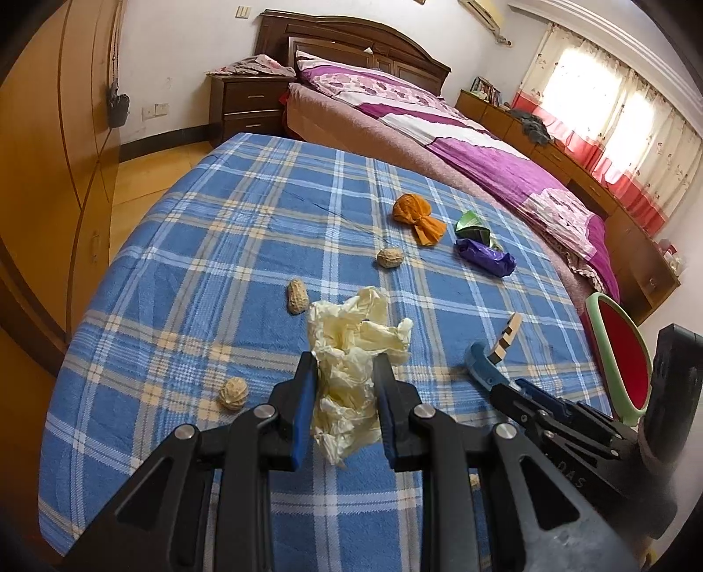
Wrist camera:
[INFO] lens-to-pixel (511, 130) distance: 89.7 inches
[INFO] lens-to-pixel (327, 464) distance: 5.0 inches
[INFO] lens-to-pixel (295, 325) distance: 7.1 inches
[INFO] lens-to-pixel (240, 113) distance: 47.9 inches
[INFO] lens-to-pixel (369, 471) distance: 5.1 inches
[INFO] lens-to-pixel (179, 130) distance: 50.7 inches
